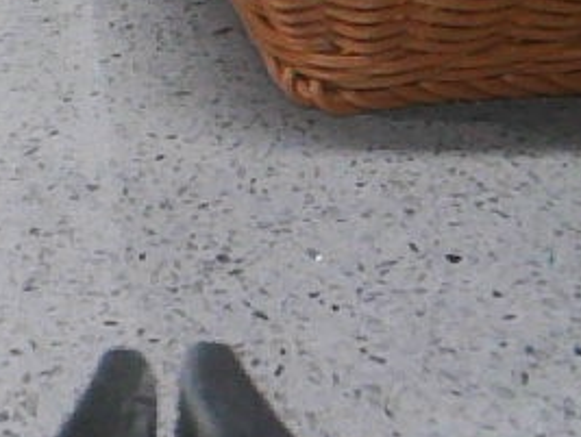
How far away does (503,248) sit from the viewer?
21.7cm

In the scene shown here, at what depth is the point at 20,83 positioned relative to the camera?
248 millimetres

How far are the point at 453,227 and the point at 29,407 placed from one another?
94mm

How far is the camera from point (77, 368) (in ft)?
0.588

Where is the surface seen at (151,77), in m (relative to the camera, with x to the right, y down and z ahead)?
(-0.034, -0.034, 0.257)

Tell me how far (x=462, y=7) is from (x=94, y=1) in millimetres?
110

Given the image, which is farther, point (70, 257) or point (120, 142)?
point (120, 142)

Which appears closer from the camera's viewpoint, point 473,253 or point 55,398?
point 55,398

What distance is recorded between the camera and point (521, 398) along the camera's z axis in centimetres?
18.6

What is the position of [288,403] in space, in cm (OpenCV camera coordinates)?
(-0.1, 3.0, 17.9)

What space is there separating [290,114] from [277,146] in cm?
1.4

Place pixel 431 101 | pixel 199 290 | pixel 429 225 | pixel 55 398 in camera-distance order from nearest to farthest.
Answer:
1. pixel 55 398
2. pixel 199 290
3. pixel 429 225
4. pixel 431 101

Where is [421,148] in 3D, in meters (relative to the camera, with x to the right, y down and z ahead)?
(0.029, -0.016, 0.243)

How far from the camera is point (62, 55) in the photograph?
0.857 feet

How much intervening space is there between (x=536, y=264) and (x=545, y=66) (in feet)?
0.180

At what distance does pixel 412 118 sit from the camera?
0.253m

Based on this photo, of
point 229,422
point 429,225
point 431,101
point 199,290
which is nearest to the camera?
point 229,422

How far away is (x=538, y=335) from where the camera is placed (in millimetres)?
198

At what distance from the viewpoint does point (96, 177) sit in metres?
0.222

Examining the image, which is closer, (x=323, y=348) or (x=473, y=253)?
(x=323, y=348)

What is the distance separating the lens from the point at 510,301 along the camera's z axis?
0.205 meters
